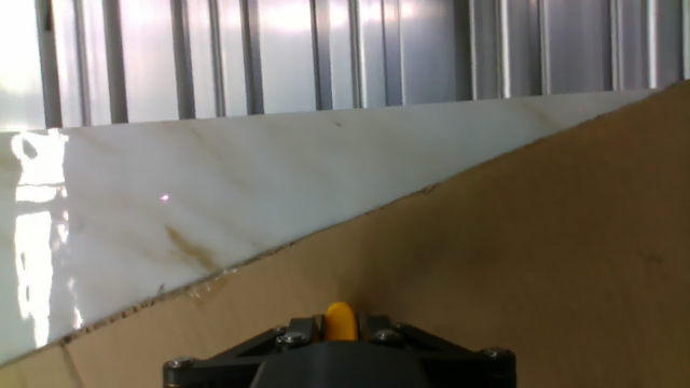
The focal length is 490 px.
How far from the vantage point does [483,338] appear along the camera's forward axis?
0.271 meters

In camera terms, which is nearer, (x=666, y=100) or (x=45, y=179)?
(x=666, y=100)

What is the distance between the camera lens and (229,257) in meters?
0.282

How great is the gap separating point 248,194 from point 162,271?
68 millimetres

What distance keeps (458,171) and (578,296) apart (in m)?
0.094

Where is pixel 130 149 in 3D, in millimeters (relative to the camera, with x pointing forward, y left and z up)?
(282, 125, 23)

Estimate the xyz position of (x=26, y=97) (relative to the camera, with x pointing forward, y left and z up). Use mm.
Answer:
(284, 187, 53)

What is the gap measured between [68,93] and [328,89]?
0.150 meters

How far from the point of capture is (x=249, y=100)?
10.97 inches

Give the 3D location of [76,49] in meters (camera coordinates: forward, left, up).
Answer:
(0.282, 0.157, 0.081)

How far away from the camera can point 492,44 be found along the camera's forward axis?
271 millimetres

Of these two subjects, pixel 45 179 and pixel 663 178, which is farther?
pixel 45 179

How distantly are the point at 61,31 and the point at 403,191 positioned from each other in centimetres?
21.7

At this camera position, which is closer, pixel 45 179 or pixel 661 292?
pixel 661 292

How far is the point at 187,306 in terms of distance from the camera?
0.281 m

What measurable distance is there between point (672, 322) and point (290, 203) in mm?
219

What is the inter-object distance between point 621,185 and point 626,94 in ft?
0.166

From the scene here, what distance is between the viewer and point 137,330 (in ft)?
0.929

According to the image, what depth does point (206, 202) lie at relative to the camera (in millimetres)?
281

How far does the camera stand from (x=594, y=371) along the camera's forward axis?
26.8 centimetres

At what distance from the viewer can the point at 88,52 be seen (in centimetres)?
28.2
